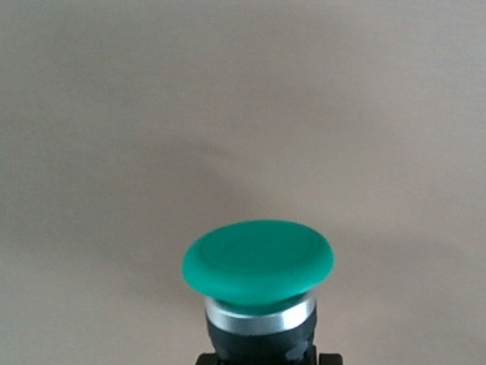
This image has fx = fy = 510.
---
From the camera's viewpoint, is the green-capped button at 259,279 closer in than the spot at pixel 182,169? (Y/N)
Y

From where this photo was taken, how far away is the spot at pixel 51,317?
26.2 centimeters

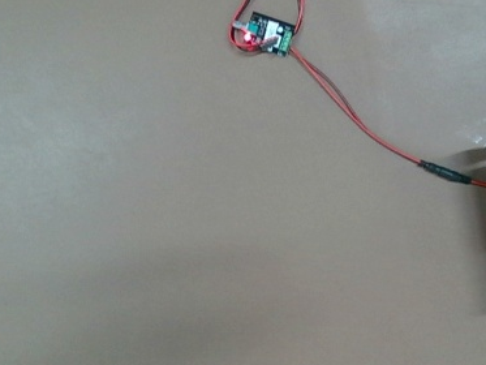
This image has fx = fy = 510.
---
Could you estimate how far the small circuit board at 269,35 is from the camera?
54.5 centimeters

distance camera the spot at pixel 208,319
59.8 centimeters

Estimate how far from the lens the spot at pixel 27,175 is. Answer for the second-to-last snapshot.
23.8 centimeters

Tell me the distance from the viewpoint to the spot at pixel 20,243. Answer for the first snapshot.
25.1 centimeters

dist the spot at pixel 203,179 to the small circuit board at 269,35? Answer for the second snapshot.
17.4 centimeters

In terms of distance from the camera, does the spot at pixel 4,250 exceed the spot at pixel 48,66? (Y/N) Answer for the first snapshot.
Y

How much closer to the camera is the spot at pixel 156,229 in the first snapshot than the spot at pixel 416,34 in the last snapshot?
30.0 centimeters

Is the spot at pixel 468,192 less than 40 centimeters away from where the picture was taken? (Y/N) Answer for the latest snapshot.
N

